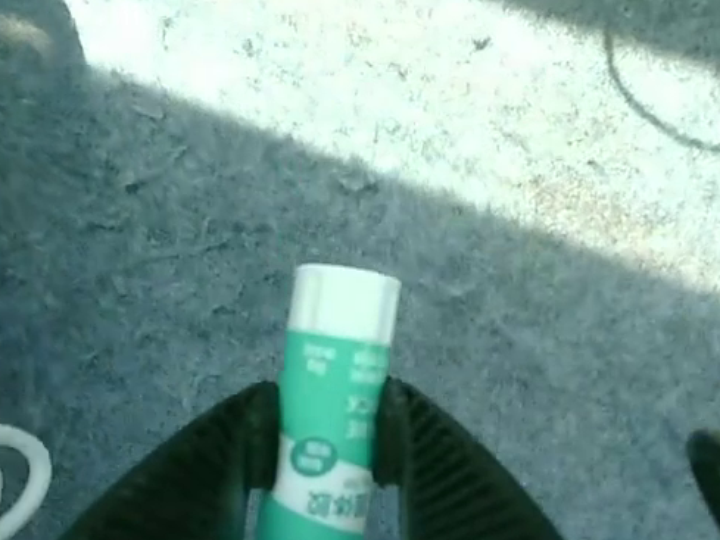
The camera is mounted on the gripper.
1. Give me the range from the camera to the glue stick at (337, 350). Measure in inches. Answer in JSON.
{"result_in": 4.8}
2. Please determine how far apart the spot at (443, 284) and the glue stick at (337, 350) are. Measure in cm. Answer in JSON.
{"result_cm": 12.4}
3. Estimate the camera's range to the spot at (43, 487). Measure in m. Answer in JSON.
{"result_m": 0.246}
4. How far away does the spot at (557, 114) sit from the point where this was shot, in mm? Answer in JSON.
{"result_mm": 231}
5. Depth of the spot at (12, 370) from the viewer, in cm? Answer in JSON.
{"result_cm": 24.7}
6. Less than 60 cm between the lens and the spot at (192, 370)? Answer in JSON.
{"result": true}
